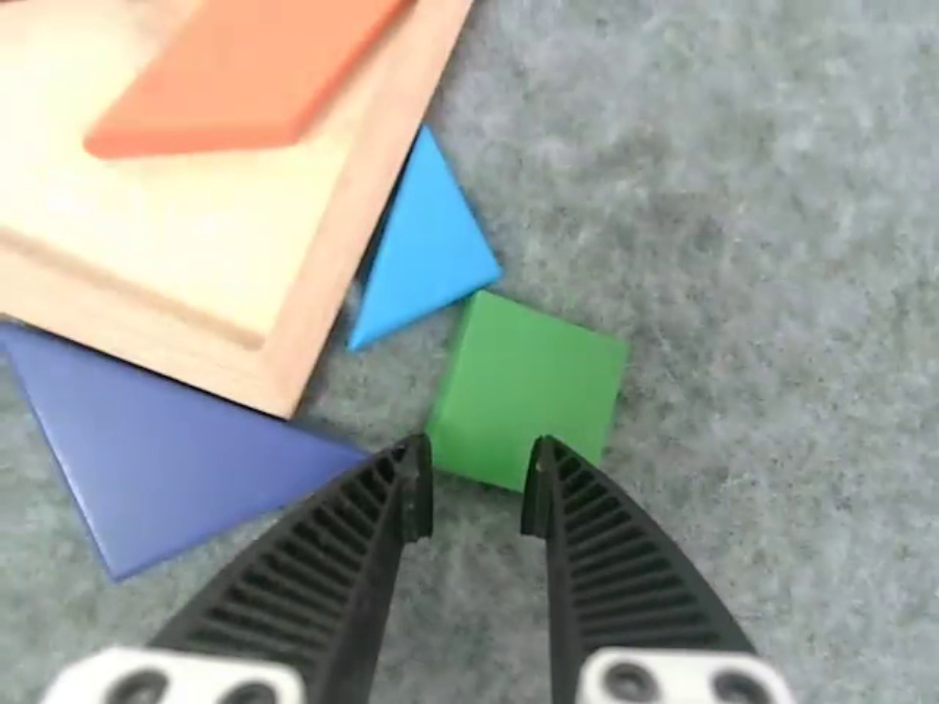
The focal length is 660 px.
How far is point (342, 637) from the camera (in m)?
0.08
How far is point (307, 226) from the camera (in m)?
0.13
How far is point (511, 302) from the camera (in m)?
0.13
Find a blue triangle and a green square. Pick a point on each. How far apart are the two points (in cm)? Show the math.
Blue triangle: pixel (167, 462), depth ≈ 11.6 cm
Green square: pixel (530, 374), depth ≈ 13.3 cm
Offset across the image ≈ 6.6 cm
Depth offset = 13.3 − 11.6 = 1.7 cm
Distance = √(offset across the image² + depth offset²) = √(6.6² + 1.7²) = 6.8 cm
